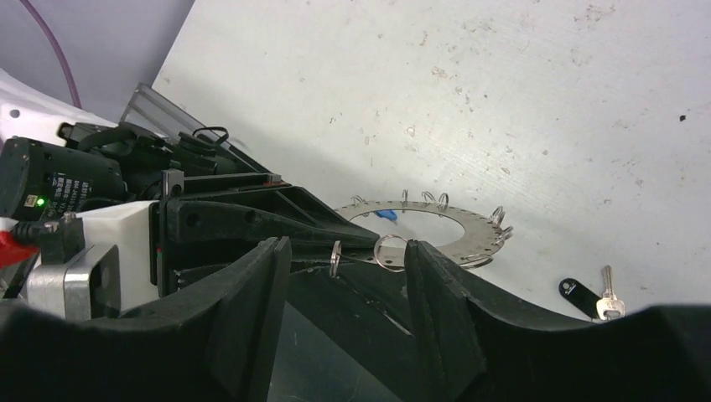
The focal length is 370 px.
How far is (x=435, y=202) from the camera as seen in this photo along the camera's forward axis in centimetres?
43.4

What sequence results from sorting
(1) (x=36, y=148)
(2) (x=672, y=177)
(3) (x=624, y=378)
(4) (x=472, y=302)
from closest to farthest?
(3) (x=624, y=378), (4) (x=472, y=302), (1) (x=36, y=148), (2) (x=672, y=177)

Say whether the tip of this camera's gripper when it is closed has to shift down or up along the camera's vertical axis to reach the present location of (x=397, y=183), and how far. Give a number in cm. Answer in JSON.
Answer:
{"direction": "up", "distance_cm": 3.9}

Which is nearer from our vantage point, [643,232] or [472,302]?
[472,302]

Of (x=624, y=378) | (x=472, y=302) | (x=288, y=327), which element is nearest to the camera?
(x=624, y=378)

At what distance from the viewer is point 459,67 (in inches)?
17.43

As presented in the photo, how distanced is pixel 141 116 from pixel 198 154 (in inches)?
11.85

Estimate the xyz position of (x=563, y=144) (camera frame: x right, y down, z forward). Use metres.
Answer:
(0.228, -0.061, 0.390)

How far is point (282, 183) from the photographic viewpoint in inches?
10.44

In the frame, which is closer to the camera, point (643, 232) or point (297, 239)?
point (297, 239)

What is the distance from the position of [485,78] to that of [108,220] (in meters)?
0.406

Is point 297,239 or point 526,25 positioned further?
point 526,25

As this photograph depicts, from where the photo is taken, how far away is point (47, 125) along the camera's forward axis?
294 mm

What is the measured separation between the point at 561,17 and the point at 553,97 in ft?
0.307

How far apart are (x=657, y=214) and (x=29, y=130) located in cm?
56.8

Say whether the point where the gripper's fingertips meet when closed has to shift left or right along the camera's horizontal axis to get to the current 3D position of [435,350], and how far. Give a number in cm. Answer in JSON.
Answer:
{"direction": "right", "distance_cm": 2.6}

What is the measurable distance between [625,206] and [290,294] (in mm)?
402

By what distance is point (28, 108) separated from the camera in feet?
0.974

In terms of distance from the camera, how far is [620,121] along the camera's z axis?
373 mm

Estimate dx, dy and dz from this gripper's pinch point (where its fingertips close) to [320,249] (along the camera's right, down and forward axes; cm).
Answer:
(-1.7, 1.2, 7.6)

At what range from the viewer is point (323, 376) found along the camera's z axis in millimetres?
466

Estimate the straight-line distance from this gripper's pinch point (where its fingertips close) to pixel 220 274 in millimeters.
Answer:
59

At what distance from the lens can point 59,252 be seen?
0.152 m

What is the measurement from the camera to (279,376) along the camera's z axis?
489 millimetres

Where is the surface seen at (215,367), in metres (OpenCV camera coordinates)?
(-0.027, 0.033, 0.072)

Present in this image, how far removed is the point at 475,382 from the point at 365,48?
49.1 centimetres

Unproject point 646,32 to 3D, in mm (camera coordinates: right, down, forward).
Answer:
(304, -175, 373)
